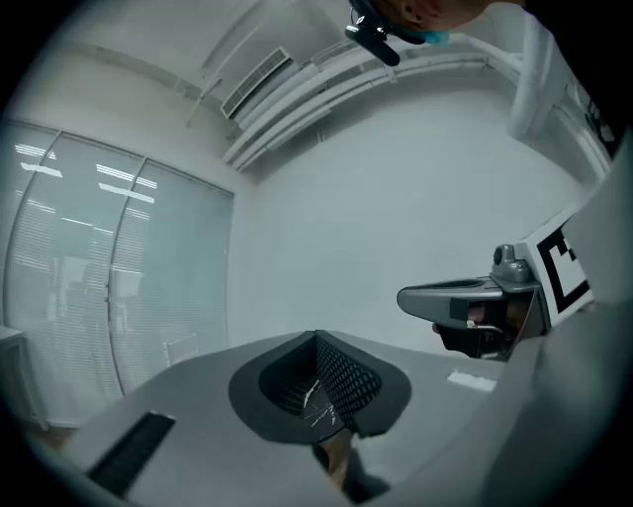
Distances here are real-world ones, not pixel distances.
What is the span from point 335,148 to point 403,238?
3.543ft

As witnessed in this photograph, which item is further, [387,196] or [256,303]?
[256,303]

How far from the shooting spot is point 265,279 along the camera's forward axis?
4.846ft

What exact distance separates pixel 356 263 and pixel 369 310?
316mm

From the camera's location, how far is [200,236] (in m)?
1.312

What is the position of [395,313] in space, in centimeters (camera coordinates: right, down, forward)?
(46.6, 35.5, 78.9)

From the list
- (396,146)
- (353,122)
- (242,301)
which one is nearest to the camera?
(396,146)

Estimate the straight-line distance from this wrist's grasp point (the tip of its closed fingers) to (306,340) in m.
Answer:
0.024

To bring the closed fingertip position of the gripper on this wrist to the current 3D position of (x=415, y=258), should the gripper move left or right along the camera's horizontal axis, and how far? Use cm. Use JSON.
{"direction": "right", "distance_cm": 57.3}

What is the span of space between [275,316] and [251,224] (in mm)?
1207

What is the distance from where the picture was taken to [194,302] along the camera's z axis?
1.150m

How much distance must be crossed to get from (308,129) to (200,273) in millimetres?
2104

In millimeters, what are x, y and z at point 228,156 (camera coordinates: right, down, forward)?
(-1121, -1242, 1552)

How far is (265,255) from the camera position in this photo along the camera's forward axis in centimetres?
154.4

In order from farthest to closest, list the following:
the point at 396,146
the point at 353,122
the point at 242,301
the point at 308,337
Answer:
the point at 242,301, the point at 353,122, the point at 396,146, the point at 308,337

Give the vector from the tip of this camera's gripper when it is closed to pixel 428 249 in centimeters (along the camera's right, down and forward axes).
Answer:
(63.9, -8.0, 63.0)

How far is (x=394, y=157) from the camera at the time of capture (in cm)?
92.5

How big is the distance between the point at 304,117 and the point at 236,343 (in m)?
2.487

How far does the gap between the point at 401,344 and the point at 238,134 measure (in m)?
2.870

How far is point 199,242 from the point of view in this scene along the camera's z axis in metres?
1.297

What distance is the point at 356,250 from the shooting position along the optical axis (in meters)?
1.001

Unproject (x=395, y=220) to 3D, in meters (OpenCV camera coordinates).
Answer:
(0.505, -0.214, 0.879)

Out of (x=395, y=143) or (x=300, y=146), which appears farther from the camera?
(x=300, y=146)

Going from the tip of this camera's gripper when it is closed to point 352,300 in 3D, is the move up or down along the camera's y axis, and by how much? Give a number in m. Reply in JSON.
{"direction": "down", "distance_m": 0.260}

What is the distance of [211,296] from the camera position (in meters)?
1.304

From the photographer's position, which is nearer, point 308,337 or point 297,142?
point 308,337

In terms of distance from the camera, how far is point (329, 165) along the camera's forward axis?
1.262m
